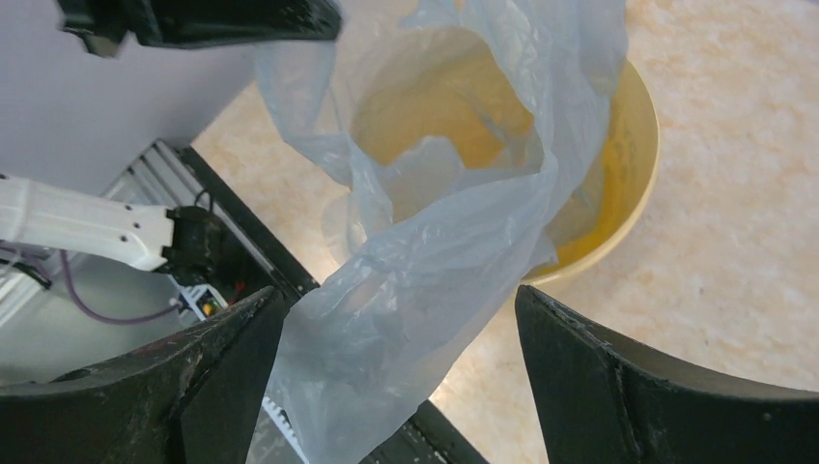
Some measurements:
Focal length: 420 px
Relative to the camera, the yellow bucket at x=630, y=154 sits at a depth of 342 mm.
